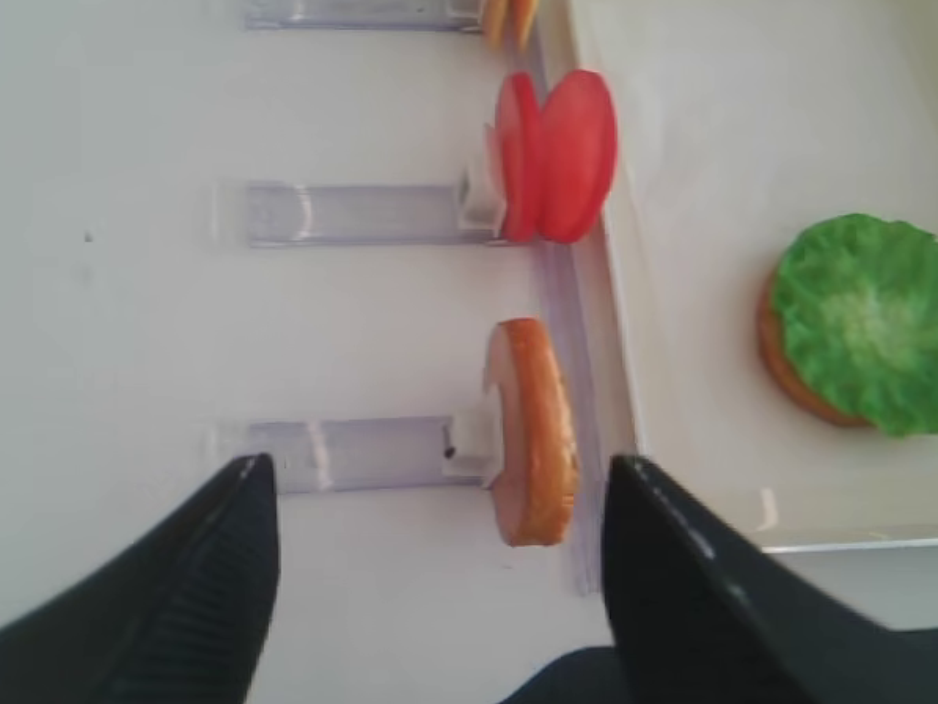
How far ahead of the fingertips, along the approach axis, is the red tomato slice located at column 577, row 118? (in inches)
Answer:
Still 10in.
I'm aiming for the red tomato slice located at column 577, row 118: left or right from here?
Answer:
Right, I think.
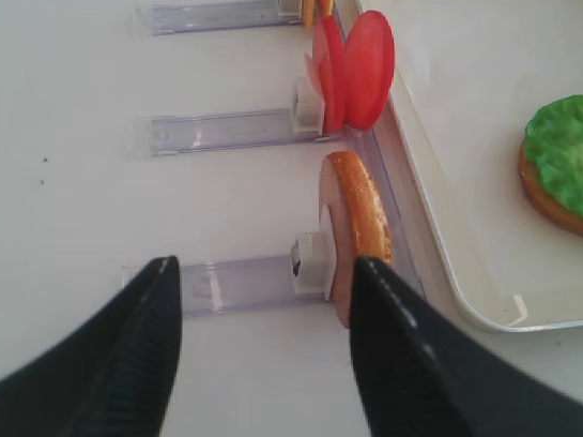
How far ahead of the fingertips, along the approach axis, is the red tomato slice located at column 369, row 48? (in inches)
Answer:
Still 10in.
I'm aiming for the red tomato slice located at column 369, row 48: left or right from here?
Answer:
Right, I think.
